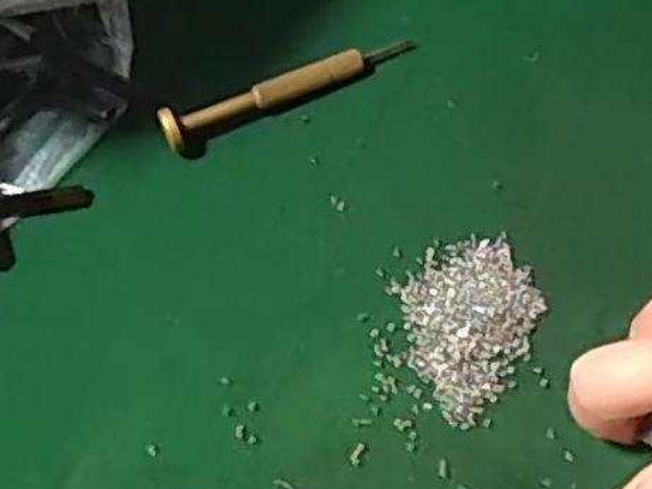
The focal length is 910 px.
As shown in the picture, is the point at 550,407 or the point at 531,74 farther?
the point at 531,74

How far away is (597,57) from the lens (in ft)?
1.07

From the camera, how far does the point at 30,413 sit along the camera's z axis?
287 mm

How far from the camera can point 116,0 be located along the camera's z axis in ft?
1.05

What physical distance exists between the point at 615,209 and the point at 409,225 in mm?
70

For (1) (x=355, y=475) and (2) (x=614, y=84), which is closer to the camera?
(1) (x=355, y=475)

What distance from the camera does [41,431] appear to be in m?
0.28

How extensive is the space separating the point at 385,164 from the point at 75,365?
0.12m

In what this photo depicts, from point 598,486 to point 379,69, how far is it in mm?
159

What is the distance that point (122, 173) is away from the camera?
12.48 inches

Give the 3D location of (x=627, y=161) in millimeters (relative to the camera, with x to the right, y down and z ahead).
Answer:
(104, -29, 312)

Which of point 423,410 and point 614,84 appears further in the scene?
point 614,84

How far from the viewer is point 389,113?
1.052 feet

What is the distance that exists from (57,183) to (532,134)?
0.17 m

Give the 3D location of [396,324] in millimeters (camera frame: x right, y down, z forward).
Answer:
(23, 26, 291)

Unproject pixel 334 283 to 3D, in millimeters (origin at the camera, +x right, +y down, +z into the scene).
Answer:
(3, 13, 298)

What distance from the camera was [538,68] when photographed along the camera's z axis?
0.33 meters

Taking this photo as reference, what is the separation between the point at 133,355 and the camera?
29.3 centimetres

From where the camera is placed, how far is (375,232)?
30.3 cm

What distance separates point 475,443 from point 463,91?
0.12 meters

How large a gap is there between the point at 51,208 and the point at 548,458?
18.2 cm
